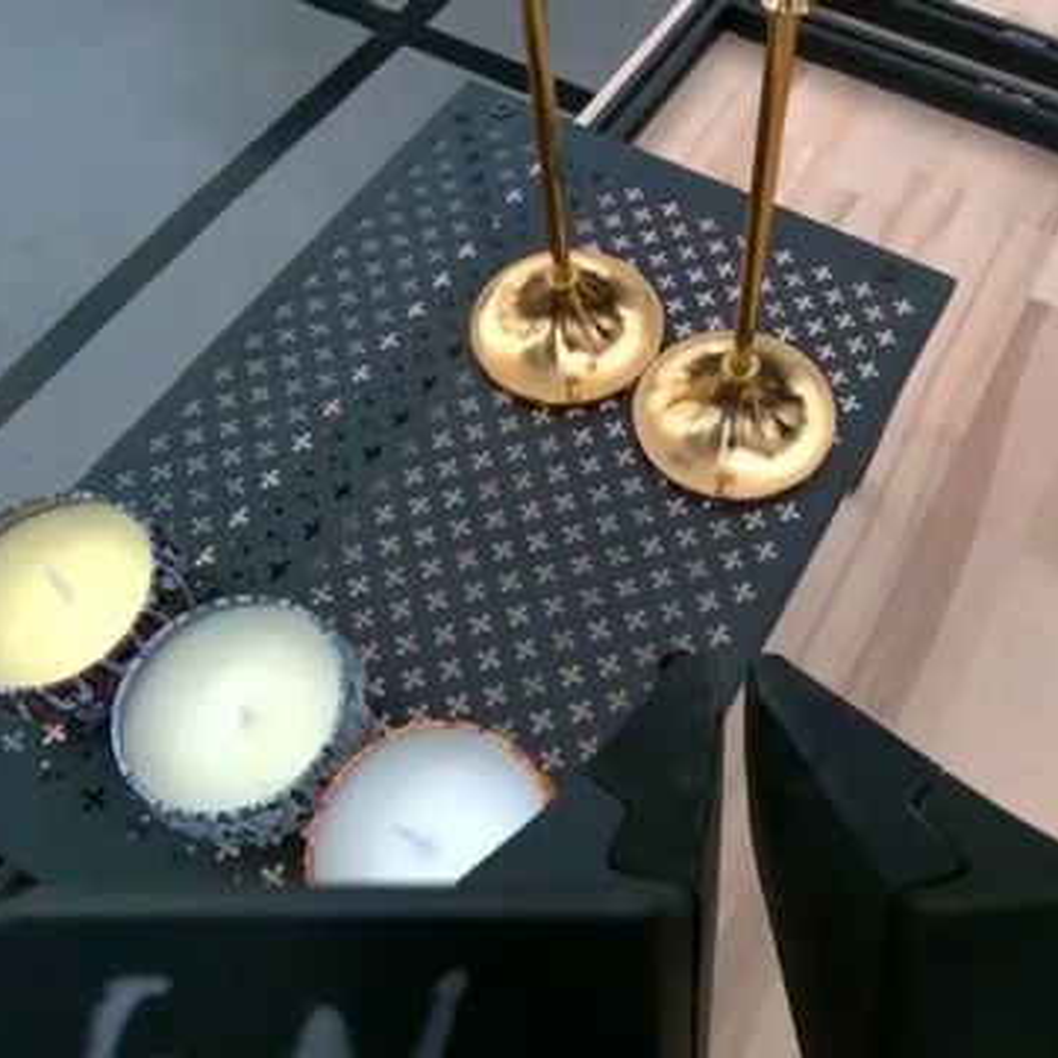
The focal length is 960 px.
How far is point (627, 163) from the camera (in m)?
0.377
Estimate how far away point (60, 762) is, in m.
0.266
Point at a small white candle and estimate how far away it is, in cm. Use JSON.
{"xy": [439, 792], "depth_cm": 22.9}
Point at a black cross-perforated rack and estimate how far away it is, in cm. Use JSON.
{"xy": [456, 515], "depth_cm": 30.5}
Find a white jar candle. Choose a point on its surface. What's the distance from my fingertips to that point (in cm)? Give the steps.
Where the fingertips would meet: at (739, 704), depth ≈ 11.0 cm
White jar candle: at (242, 709), depth ≈ 23.9 cm
Forward = object depth − fingertip depth = 23.9 − 11.0 = 12.9 cm
Right of the fingertips ≈ -11.3 cm
Down from the fingertips ≈ 2.4 cm
Distance = √(forward² + right² + down²) = √(12.9² + (-11.3)² + 2.4²) = 17.3 cm
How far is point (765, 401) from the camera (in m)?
0.309
